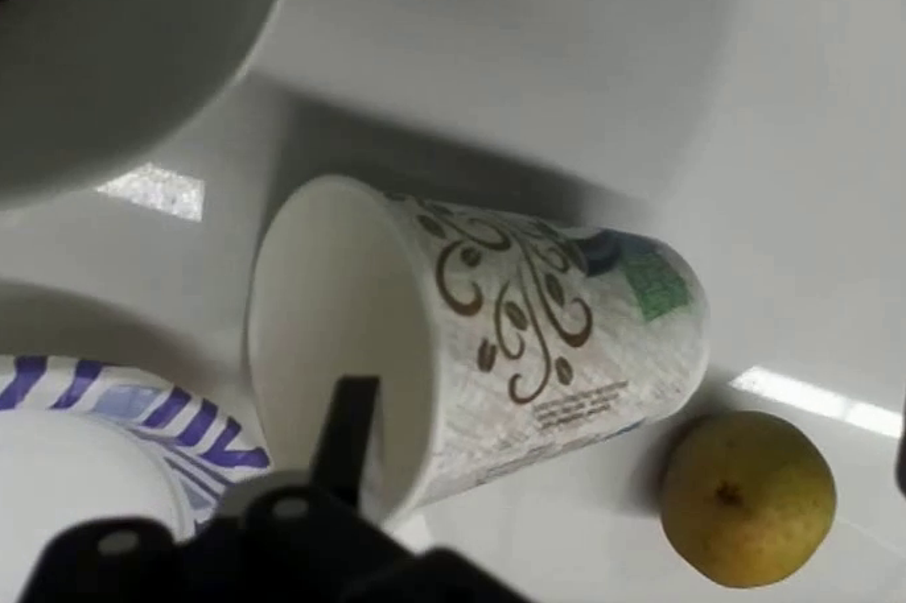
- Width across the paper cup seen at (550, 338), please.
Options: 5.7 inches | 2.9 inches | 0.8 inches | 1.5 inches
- 2.9 inches
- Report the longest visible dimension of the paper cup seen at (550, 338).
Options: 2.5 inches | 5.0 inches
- 5.0 inches
